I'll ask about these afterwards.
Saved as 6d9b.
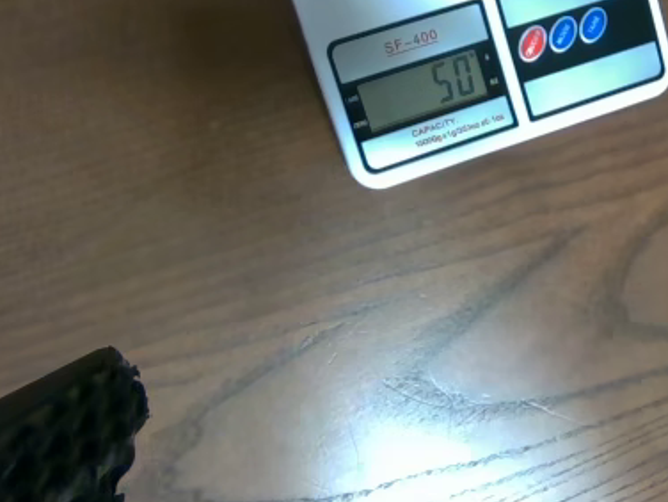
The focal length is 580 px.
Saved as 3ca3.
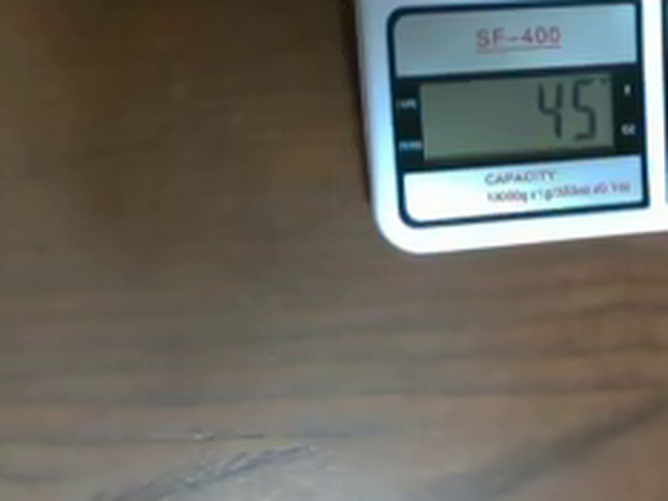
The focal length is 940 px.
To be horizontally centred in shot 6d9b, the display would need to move left.
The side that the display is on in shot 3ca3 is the right.
